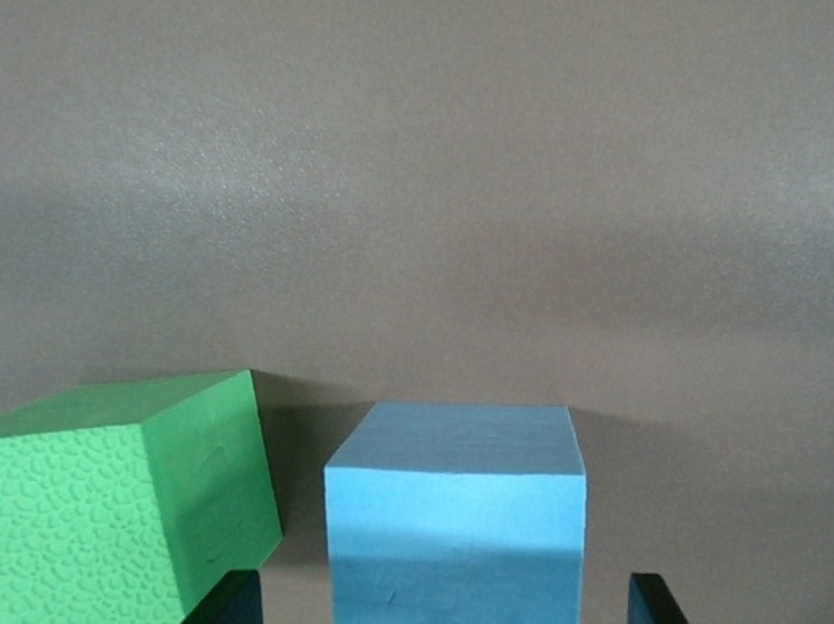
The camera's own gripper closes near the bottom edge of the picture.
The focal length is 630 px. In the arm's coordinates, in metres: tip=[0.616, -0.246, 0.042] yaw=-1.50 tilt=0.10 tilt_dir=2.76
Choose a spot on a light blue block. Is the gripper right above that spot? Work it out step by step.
Light blue block: pixel (455, 543)
Spot straight below the gripper: (444, 609)
Offset right in the image ≈ 0.004 m
Offset up in the image ≈ 0.024 m
Image right, in the arm's axes = (cos(yaw), sin(yaw)) = (cos(-1.50), sin(-1.50)) = (0.071, -0.997)
Image up, in the arm's axes = (-sin(yaw), cos(yaw)) = (0.997, 0.071)
Move = offset right * image right + offset up * image up = 0.004 * (0.071, -0.997) + 0.024 * (0.997, 0.071) = (0.024, -0.002) m
Target = tip + move = (0.616, -0.246) + (0.024, -0.002) = (0.640, -0.248) m
Distance to move = sqrt(0.024^2 + (-0.002)^2) = 0.024 m
Lined up (within 0.02 m)? 0.024 >= 0.02, so no
